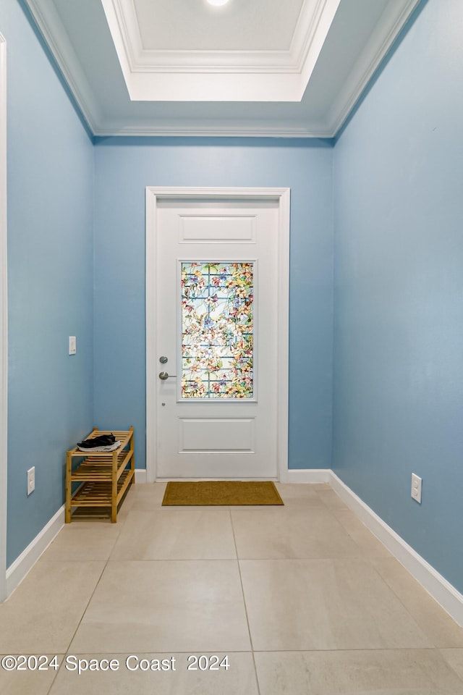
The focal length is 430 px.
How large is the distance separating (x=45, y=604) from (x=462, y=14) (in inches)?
110

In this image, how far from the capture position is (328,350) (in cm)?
323

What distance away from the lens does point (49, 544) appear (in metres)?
2.26

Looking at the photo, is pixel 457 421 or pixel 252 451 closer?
pixel 457 421

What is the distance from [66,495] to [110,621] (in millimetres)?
1030

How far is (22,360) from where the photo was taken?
6.33 ft

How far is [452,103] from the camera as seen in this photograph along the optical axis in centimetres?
166

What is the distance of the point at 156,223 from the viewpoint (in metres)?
3.22

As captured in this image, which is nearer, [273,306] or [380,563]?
[380,563]

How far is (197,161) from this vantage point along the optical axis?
3158 mm

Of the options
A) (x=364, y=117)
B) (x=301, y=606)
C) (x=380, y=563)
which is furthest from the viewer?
(x=364, y=117)

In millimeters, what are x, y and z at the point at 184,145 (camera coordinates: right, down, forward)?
(-350, -1491, 3152)

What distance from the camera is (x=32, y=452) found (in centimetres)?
204

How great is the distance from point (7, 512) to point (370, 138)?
267 centimetres

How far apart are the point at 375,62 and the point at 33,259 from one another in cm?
209

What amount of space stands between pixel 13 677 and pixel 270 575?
106cm

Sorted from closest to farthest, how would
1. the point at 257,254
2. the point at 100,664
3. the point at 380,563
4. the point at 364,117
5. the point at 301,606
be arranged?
the point at 100,664
the point at 301,606
the point at 380,563
the point at 364,117
the point at 257,254

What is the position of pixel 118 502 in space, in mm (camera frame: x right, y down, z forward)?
(-693, 946, 2617)

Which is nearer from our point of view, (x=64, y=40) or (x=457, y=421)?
(x=457, y=421)

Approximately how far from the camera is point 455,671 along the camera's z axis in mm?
1406

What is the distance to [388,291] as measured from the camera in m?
2.24

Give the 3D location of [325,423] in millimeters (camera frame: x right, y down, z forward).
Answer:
(716, 579, 3242)

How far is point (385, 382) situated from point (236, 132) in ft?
6.93
